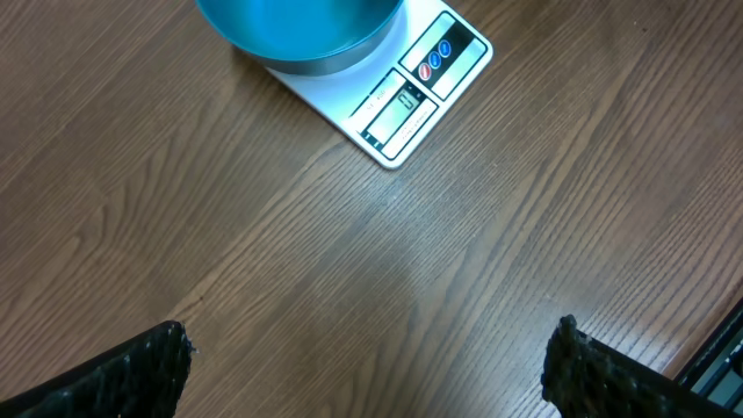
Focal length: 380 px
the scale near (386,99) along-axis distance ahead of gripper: 11.0in
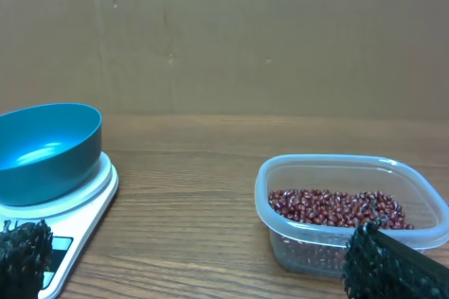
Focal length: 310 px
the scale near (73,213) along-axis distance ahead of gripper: 7.9in
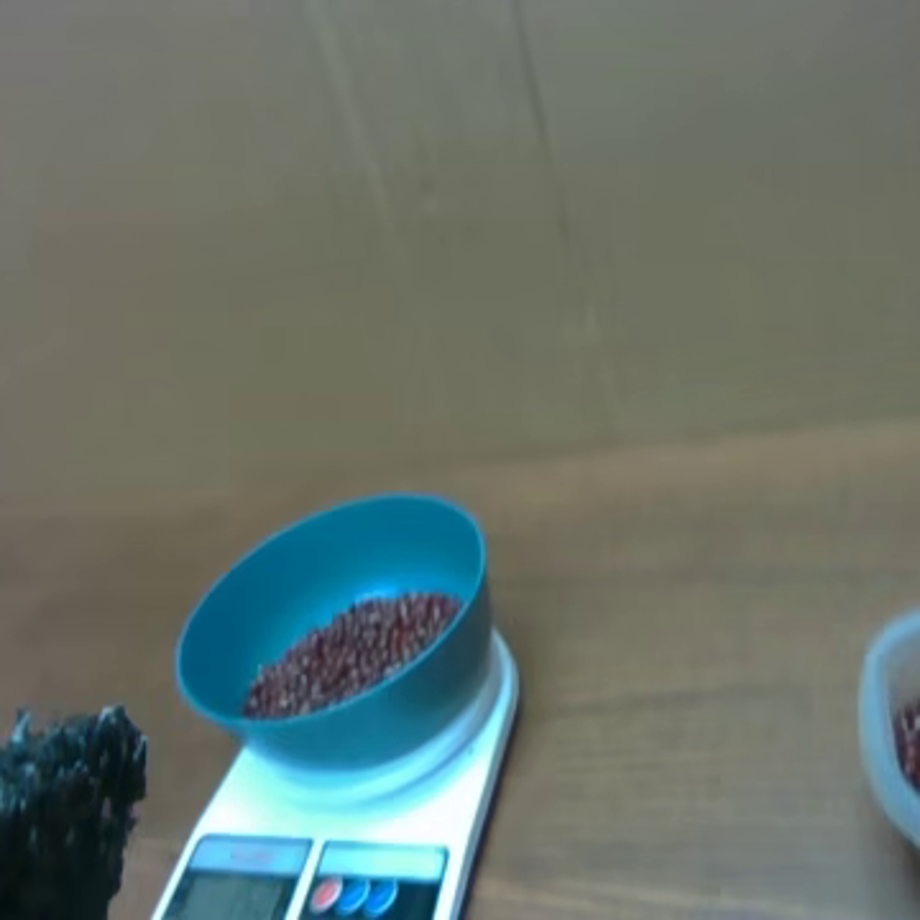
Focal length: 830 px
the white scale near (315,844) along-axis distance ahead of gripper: 8.4in
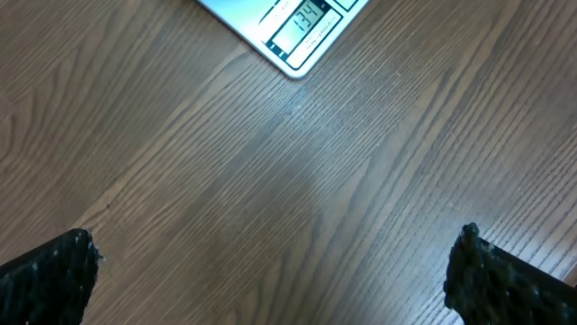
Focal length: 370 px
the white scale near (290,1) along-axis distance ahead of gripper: 11.1in
